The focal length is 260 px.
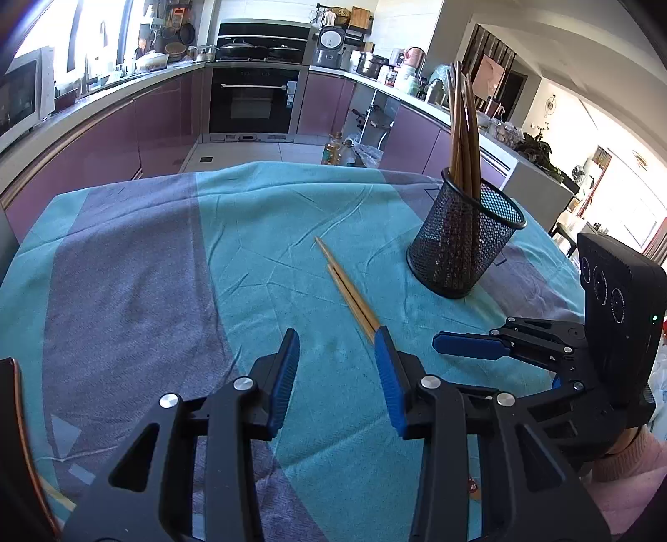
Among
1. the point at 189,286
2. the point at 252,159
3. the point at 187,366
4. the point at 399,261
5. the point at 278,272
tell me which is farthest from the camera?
the point at 252,159

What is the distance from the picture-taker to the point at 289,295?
0.615 feet

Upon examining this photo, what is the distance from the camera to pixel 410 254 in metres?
0.243

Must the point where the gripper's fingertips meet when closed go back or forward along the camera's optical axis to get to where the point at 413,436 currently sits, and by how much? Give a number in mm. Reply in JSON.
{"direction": "back", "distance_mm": 69}

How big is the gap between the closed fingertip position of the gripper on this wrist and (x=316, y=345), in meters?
0.040

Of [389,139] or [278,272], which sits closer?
[278,272]

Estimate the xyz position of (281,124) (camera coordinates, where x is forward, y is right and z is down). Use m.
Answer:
(2.063, -0.500, -1.337)

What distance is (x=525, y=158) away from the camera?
0.773m

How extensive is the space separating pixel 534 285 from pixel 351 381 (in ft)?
0.990

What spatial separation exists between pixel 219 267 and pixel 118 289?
0.089m

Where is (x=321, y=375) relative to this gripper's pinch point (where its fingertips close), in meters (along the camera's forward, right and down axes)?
(0.021, -0.008, 0.031)

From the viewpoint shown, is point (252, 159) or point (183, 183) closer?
point (183, 183)

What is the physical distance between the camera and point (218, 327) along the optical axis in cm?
15.5

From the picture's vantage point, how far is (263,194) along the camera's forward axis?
9.95 inches

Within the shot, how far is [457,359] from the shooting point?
181 mm

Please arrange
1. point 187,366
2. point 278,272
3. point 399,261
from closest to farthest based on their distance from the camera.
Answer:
point 187,366
point 278,272
point 399,261

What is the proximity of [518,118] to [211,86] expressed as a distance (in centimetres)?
467.7

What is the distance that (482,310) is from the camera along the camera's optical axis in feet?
0.737

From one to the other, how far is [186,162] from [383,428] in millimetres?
2090

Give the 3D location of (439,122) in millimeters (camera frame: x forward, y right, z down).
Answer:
(911, 448, -634)

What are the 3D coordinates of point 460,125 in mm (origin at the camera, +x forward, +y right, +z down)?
(190, 116, -134)

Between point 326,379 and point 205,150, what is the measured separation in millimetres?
2291

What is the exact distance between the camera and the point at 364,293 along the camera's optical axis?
0.675ft

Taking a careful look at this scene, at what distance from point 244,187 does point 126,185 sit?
0.559ft

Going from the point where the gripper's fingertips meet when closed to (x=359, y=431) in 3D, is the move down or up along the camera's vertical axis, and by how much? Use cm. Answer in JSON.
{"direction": "down", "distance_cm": 6.1}

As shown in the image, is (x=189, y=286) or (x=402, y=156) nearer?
(x=189, y=286)

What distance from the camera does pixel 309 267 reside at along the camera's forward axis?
211mm
